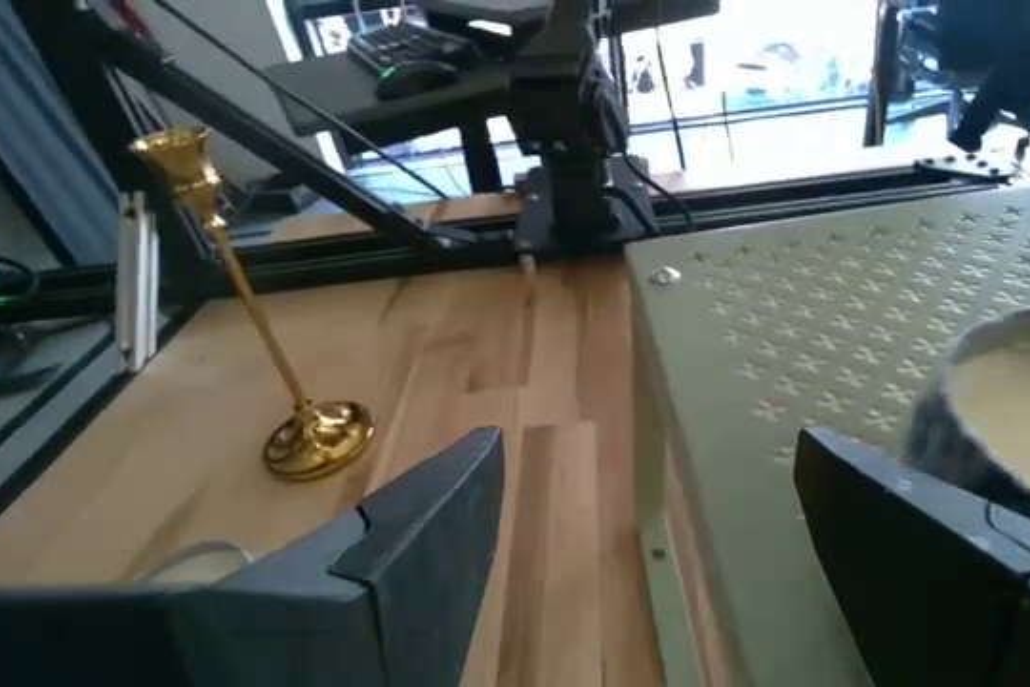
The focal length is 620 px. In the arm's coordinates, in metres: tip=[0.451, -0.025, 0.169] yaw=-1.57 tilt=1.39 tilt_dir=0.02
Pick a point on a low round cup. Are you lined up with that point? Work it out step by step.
Low round cup: pixel (948, 455)
Where the gripper would land if it went straight down: (675, 555)
Error right in the picture ≈ 0.053 m
Error up in the picture ≈ 0.005 m
Picture right, in the arm's axes = (cos(yaw), sin(yaw)) = (cos(-1.57), sin(-1.57)) = (0.001, -1.000)
Picture up, in the arm's axes = (-sin(yaw), cos(yaw)) = (1.000, 0.001)
Move = error right · picture right + error up · picture up = 0.053 · (0.001, -1.000) + 0.005 · (1.000, 0.001) = (0.005, -0.053) m
Target = tip + move = (0.451, -0.025) + (0.005, -0.053) = (0.456, -0.078) m
Distance to move = √(0.005² + (-0.053)²) = 0.053 m
Lined up (within 0.02 m)? 0.053 ≥ 0.02, so no
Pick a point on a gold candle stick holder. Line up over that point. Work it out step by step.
Gold candle stick holder: pixel (317, 441)
Where the gripper would land if it went straight down: (675, 555)
Error right in the picture ≈ -0.203 m
Error up in the picture ≈ 0.201 m
Picture right, in the arm's axes = (cos(yaw), sin(yaw)) = (cos(-1.57), sin(-1.57)) = (0.001, -1.000)
Picture up, in the arm's axes = (-sin(yaw), cos(yaw)) = (1.000, 0.001)
Move = error right · picture right + error up · picture up = -0.203 · (0.001, -1.000) + 0.201 · (1.000, 0.001) = (0.201, 0.203) m
Target = tip + move = (0.451, -0.025) + (0.201, 0.203) = (0.652, 0.178) m
Distance to move = √(0.201² + 0.203²) = 0.286 m
Lined up before moving (within 0.02 m)? 0.286 ≥ 0.02, so no
